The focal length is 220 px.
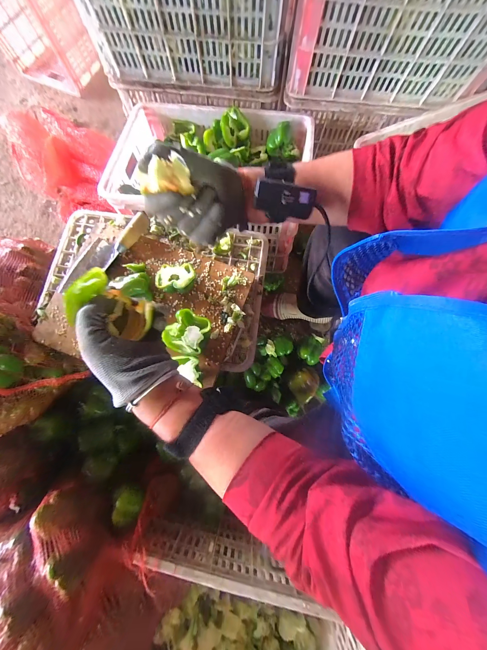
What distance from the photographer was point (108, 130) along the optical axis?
3.123ft

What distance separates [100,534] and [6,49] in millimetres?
1800

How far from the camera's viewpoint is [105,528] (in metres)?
0.406

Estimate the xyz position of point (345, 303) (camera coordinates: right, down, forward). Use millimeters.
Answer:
(121, -25, 259)

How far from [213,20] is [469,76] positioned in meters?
0.630

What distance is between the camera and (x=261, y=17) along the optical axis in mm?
493

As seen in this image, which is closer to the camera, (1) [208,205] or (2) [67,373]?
(1) [208,205]

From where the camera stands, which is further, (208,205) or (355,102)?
(355,102)

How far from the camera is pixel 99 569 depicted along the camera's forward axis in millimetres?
371

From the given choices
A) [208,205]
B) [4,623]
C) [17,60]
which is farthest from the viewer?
[17,60]

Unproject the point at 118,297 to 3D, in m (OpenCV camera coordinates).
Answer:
(-0.148, -0.032, 0.257)

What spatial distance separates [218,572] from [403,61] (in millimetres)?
1164

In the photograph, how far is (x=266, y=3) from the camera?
1.551 feet

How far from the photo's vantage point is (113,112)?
967mm

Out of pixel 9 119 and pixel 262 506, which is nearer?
pixel 262 506

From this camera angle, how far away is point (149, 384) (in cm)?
22.3

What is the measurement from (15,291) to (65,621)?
2.172 ft

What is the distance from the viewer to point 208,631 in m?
0.426

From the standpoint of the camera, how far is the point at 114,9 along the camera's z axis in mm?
499

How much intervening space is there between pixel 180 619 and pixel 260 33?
1.258 meters

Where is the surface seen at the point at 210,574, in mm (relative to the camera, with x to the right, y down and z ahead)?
(-58, 441, 385)

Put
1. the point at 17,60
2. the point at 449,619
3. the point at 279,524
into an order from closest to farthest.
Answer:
1. the point at 449,619
2. the point at 279,524
3. the point at 17,60

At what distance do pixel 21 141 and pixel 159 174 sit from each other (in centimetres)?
102.8
